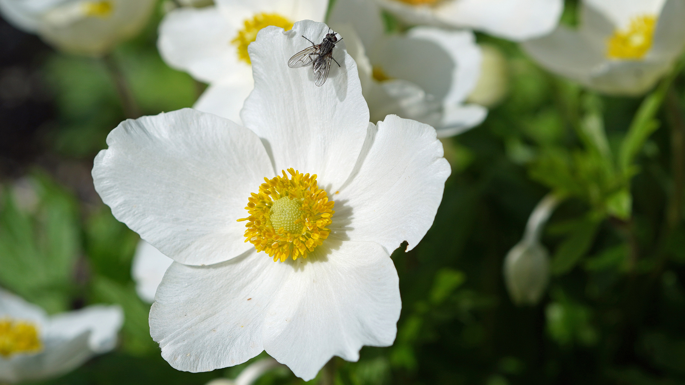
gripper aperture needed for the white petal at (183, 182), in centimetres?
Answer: 2.5
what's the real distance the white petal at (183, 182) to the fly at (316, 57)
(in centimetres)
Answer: 3.1
